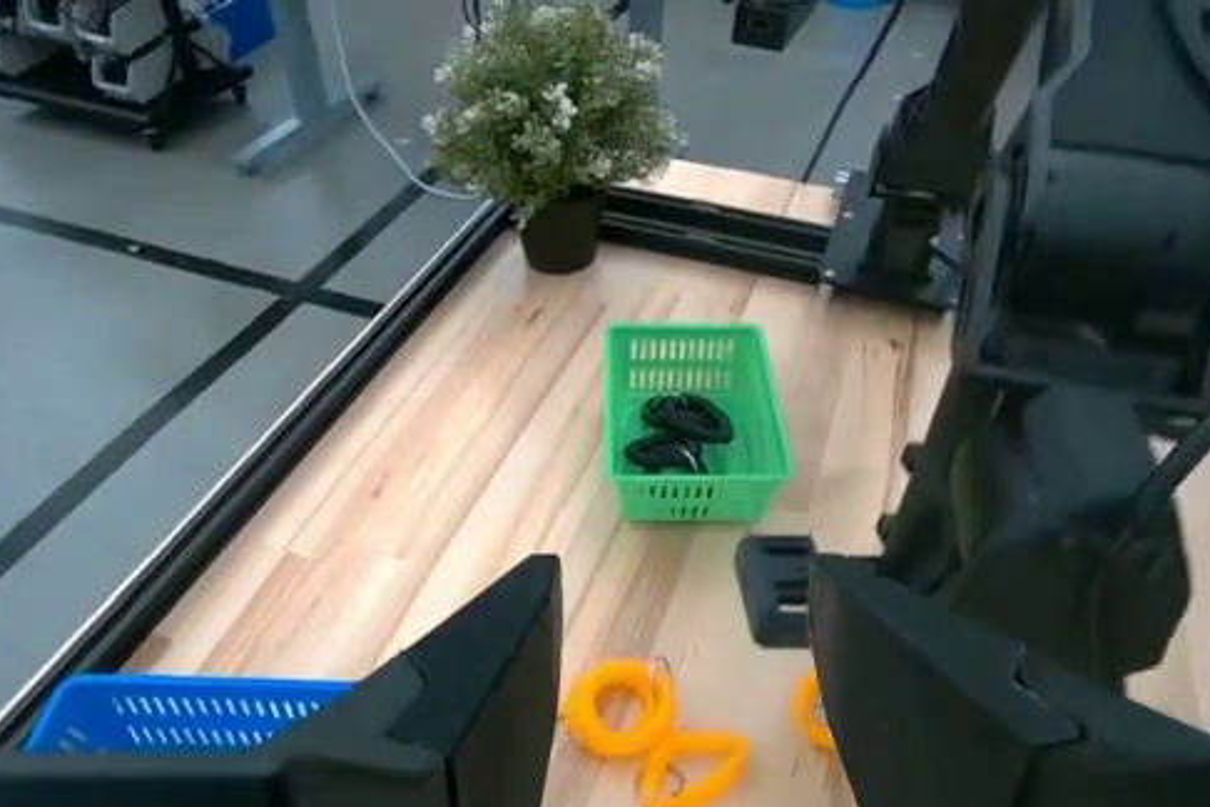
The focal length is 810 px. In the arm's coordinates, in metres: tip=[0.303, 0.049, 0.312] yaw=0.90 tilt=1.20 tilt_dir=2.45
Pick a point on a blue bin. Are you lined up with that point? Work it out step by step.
Blue bin: pixel (115, 713)
Where the gripper would land, going straight down: below the picture
Gap right in the picture ≈ -0.246 m
Gap up in the picture ≈ 0.142 m
Picture right, in the arm's axes = (cos(yaw), sin(yaw)) = (cos(0.90), sin(0.90)) = (0.622, 0.783)
Picture up, in the arm's axes = (-sin(yaw), cos(yaw)) = (-0.783, 0.622)
Move = gap right × picture right + gap up × picture up = -0.246 × (0.622, 0.783) + 0.142 × (-0.783, 0.622) = (-0.264, -0.104) m
New position = tip + move = (0.303, 0.049) + (-0.264, -0.104) = (0.039, -0.055) m
Length of the move = √((-0.264)² + (-0.104)²) = 0.284 m
Lined up (within 0.02 m)? 0.284 ≥ 0.02, so no
